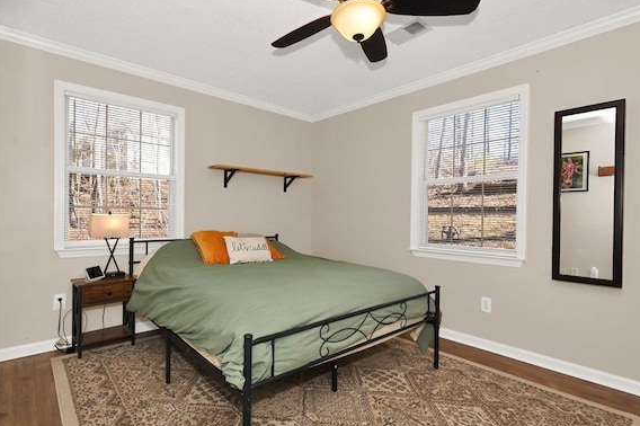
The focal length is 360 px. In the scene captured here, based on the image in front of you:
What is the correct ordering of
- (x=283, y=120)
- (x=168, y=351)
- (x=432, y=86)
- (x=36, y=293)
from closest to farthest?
(x=168, y=351) < (x=36, y=293) < (x=432, y=86) < (x=283, y=120)

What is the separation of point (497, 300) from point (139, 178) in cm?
351

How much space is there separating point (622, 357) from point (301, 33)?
9.85ft

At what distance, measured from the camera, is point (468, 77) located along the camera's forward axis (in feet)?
10.9

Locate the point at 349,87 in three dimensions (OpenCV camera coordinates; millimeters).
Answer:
(318, -1339, 3846)

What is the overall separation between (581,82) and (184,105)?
3.52 m

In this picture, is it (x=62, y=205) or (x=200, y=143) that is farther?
(x=200, y=143)

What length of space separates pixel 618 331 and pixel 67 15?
14.6 feet

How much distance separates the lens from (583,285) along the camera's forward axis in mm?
2638

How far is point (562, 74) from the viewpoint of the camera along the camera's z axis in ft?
9.02

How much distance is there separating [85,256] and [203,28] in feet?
7.11

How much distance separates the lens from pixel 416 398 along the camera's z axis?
226 centimetres

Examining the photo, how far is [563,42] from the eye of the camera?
2730 mm

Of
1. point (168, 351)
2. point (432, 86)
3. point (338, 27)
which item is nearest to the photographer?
point (338, 27)

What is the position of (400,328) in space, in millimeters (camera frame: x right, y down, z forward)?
(564, 809, 2499)

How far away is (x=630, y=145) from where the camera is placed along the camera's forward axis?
2.43 metres

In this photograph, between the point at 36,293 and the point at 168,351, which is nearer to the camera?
the point at 168,351

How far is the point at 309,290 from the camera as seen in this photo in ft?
7.27

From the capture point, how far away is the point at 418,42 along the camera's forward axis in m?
2.88

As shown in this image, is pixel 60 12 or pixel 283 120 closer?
pixel 60 12

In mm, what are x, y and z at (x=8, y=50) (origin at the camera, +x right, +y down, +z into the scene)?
(-2404, -1256, 2788)

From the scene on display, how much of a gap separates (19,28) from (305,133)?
2991 millimetres

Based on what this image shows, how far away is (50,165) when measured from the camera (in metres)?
2.97
